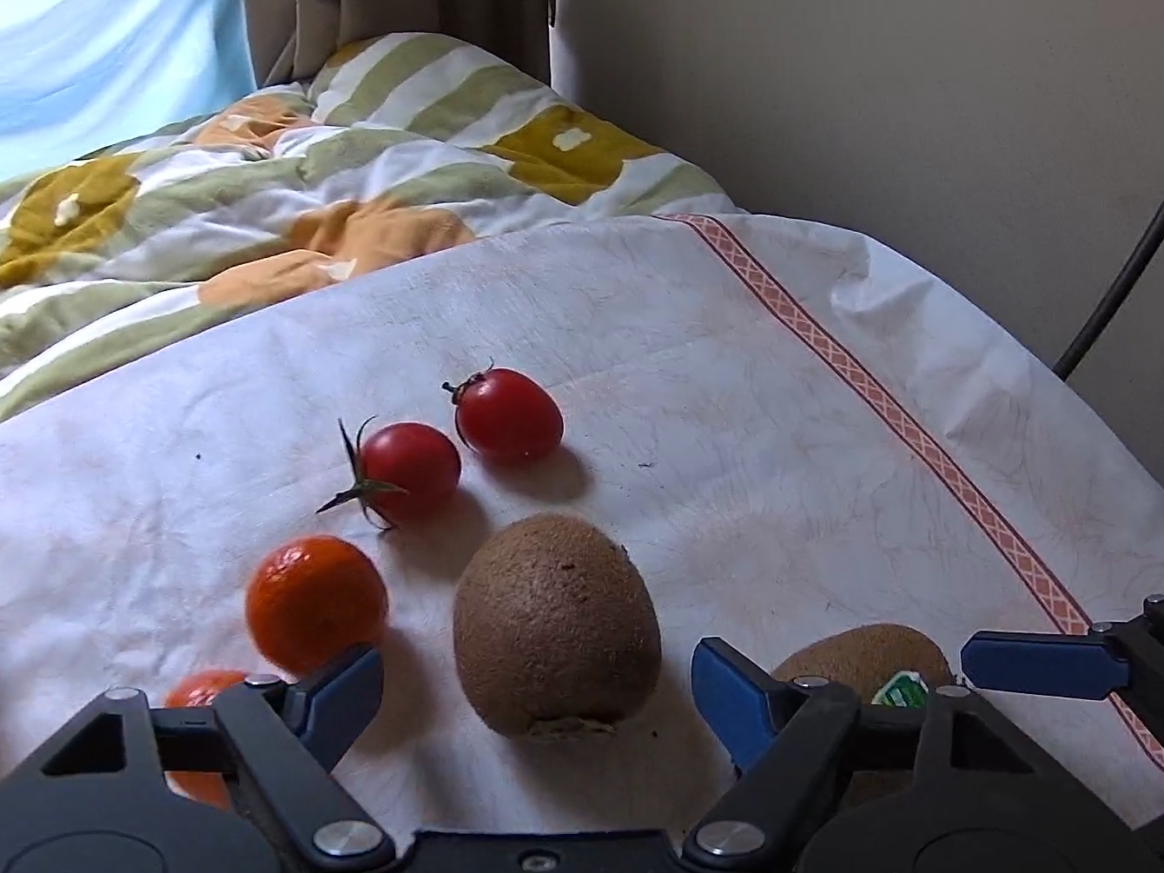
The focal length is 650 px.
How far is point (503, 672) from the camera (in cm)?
14.8
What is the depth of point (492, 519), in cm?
21.1
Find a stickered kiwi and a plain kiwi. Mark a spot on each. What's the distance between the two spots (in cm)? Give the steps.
Stickered kiwi: pixel (867, 668), depth ≈ 14.1 cm
Plain kiwi: pixel (556, 624), depth ≈ 14.8 cm
Gap in the image plane ≈ 7.7 cm
Depth gap = 14.8 − 14.1 = 0.7 cm
Total distance = √(gap in the image plane² + depth gap²) = √(7.7² + 0.7²) = 7.7 cm
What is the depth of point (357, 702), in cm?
12.4
